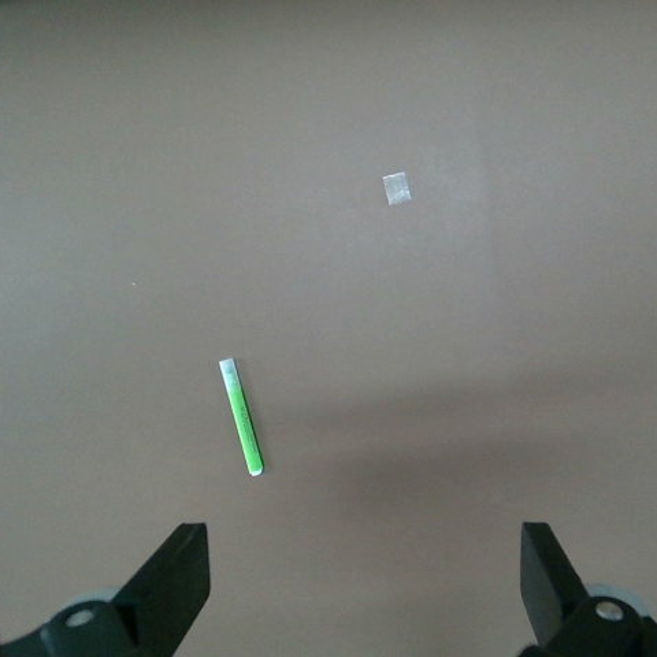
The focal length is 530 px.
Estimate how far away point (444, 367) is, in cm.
56.8
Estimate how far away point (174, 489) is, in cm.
59.7
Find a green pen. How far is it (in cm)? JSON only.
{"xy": [226, 366], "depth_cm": 57.5}
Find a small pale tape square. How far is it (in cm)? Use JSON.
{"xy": [397, 188], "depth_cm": 55.1}
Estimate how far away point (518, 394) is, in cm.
56.7
